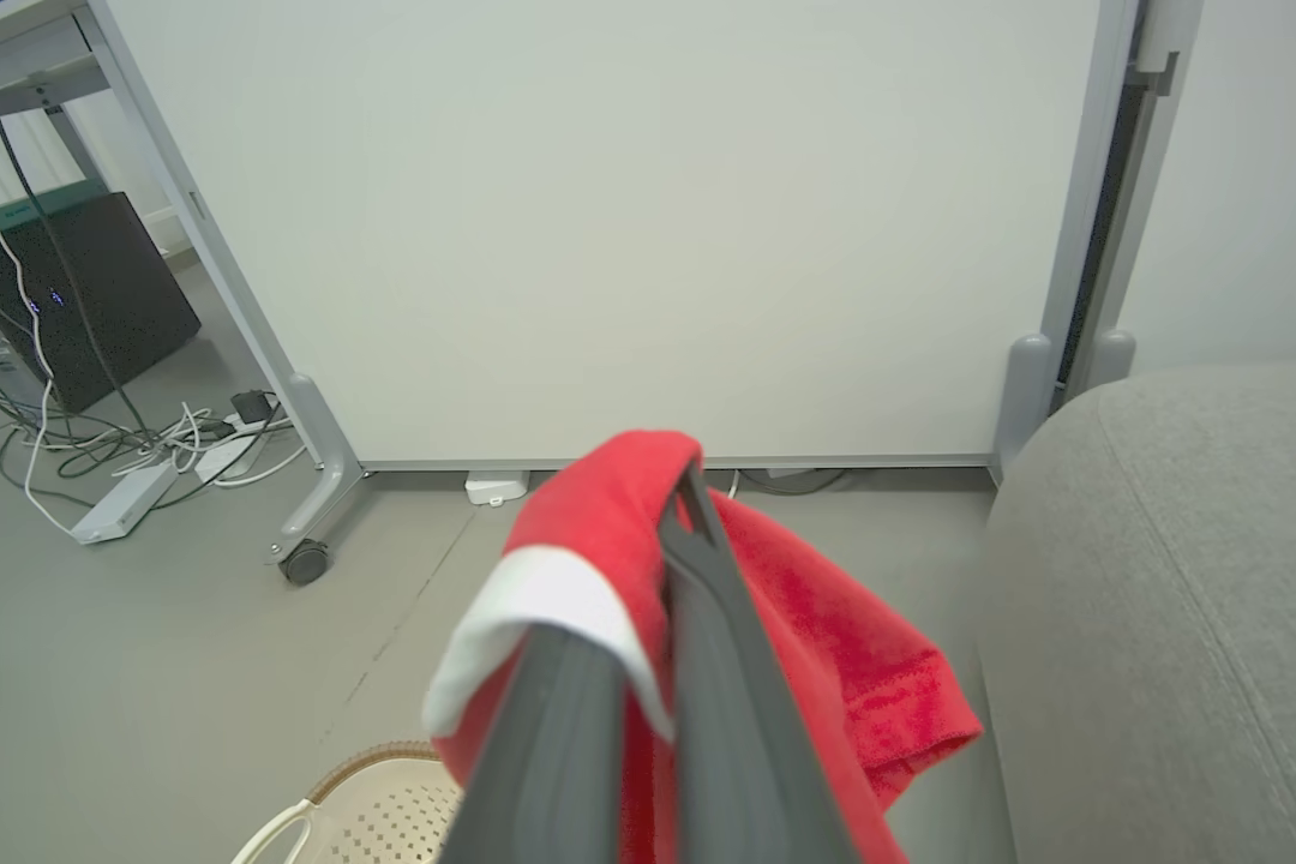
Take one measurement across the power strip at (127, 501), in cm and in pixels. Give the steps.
Real size ≈ 21.4 cm
Opposite edges: (87, 544), (167, 461)
Size in pixels = sqrt((167 - 87)^2 + (544 - 461)^2) = 115 px
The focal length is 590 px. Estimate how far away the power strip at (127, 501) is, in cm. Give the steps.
Depth = focal length * real size / size in pixels = 590 * 21.4 / 115 = 109.8 cm
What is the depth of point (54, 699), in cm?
72.3
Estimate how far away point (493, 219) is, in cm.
64.8
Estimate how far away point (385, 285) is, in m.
0.73
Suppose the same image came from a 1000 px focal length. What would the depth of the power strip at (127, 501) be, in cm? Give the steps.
Depth = focal length * real size / size in pixels = 1000 * 21.4 / 115 = 186.1 cm
